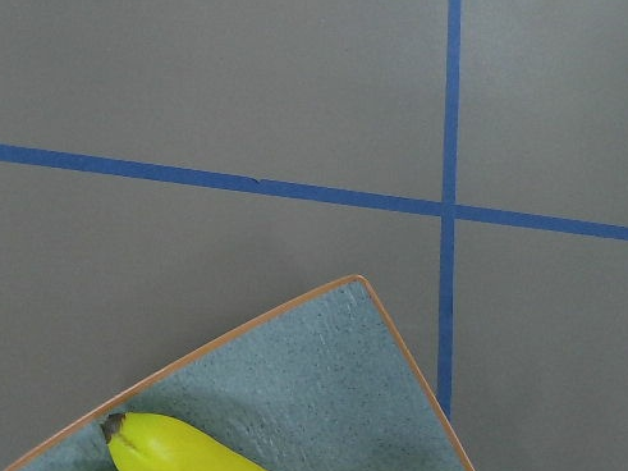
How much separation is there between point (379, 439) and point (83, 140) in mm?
248

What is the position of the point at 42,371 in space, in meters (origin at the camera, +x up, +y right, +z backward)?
(-0.078, -0.155, -0.334)

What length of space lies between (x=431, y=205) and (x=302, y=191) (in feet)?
0.301

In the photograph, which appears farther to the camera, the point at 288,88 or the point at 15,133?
the point at 288,88

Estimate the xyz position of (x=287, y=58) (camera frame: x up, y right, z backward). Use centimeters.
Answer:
(12.0, -1.8, -40.2)

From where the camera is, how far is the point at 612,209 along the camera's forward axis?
17.63 inches

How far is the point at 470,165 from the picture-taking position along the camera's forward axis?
0.424 metres

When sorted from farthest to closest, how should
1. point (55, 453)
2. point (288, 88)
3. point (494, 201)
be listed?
1. point (494, 201)
2. point (288, 88)
3. point (55, 453)

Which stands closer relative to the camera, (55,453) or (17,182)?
(55,453)

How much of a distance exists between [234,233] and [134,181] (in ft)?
0.228

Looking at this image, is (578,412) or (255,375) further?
(578,412)

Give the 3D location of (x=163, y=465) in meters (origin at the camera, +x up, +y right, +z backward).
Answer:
(-0.105, -0.069, -0.269)

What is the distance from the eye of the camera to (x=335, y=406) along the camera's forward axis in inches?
12.88

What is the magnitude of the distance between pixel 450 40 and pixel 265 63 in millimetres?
140

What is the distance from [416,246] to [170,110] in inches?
7.27

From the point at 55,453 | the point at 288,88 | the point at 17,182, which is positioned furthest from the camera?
the point at 288,88

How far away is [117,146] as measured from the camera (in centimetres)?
36.4

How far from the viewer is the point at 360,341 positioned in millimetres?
324

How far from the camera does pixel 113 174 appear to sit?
36.1cm

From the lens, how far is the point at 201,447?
28.3cm

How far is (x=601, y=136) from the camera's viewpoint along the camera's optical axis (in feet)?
1.494

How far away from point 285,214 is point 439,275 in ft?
0.370

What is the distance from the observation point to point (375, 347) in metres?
0.325
